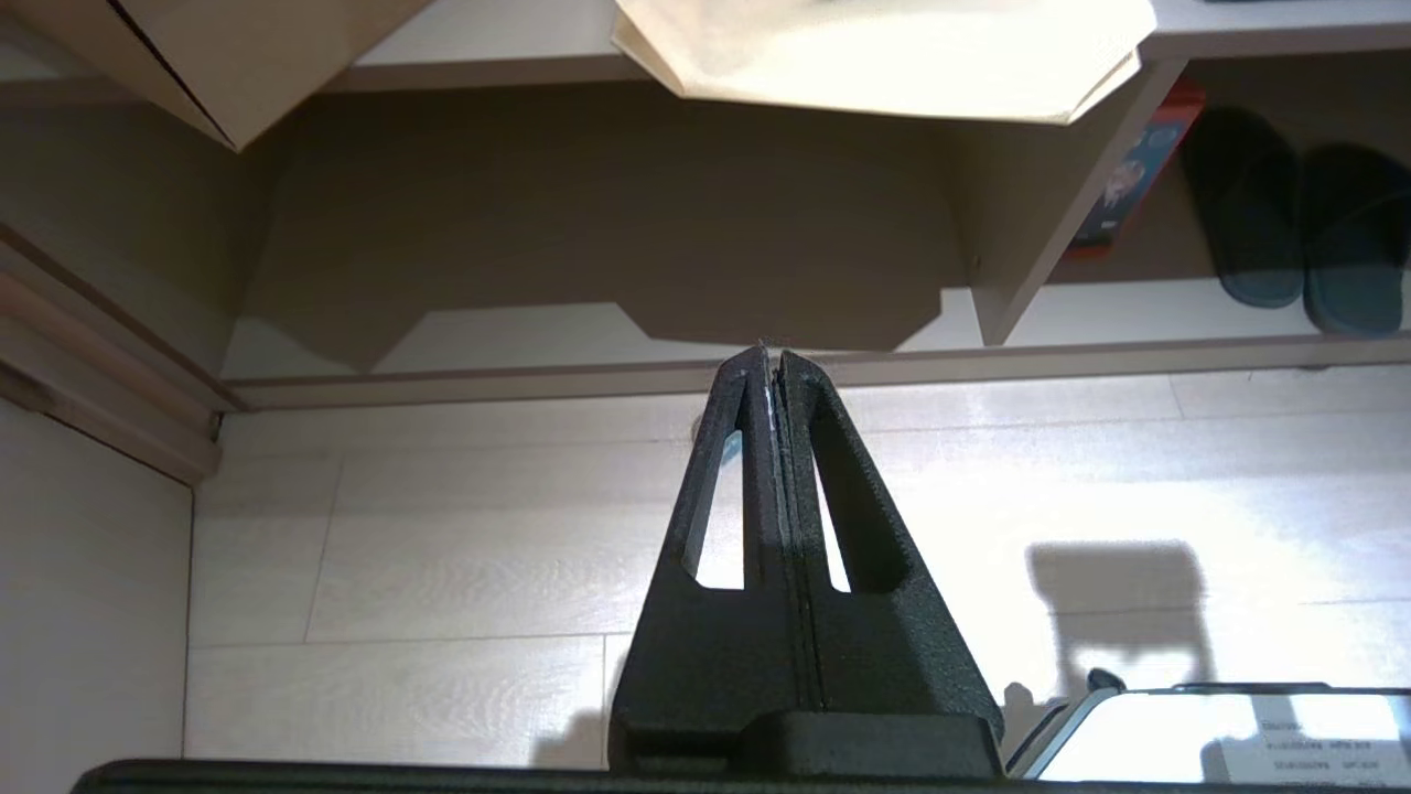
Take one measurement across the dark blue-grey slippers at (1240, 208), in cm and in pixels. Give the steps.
True size ≈ 10.5 cm
Edge pixels: (1198, 220), (1297, 194)
Size in the image = √((1297 − 1198)² + (220 − 194)²) = 102 px
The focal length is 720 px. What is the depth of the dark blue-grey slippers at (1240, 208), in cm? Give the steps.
Distance = focal length × true size / size in the image = 720 × 10.5 / 102 = 74.1 cm
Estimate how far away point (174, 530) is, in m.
0.724
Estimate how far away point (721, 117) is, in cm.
85.8
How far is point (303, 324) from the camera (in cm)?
75.7
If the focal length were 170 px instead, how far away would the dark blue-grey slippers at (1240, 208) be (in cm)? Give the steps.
Distance = focal length × true size / size in the image = 170 × 10.5 / 102 = 17.5 cm
